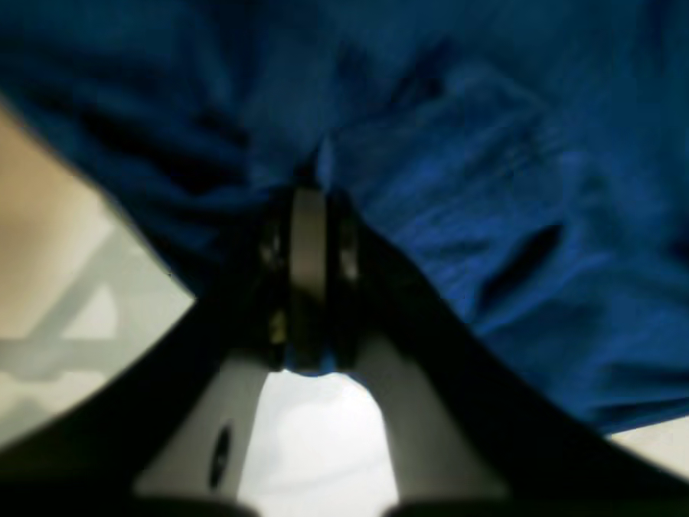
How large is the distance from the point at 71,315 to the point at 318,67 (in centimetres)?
11.4

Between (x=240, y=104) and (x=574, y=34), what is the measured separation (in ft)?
0.33

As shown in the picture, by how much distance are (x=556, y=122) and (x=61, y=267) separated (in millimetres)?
165

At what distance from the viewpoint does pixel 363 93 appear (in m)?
0.13

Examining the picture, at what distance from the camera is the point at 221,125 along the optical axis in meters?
0.12

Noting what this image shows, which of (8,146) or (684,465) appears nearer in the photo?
(8,146)

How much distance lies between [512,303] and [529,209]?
34 millimetres

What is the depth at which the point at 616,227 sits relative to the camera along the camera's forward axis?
0.15 m

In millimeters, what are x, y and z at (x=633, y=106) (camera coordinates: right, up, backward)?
(92, 48, -138)

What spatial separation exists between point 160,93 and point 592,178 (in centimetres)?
13.9

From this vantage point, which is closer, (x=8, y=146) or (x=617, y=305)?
(x=8, y=146)

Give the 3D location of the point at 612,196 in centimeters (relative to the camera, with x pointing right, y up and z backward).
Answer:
(9.1, 2.1, -14.8)

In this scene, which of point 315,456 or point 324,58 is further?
point 315,456

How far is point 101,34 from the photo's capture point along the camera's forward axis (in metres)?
0.11

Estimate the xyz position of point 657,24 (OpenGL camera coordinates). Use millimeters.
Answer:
(93, 70, -129)

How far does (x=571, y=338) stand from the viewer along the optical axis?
0.528 feet

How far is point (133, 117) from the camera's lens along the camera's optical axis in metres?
0.12

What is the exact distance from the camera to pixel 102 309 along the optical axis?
137 mm

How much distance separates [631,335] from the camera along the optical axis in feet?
0.54

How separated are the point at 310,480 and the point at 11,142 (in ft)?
0.52

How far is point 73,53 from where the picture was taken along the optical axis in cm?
11.1
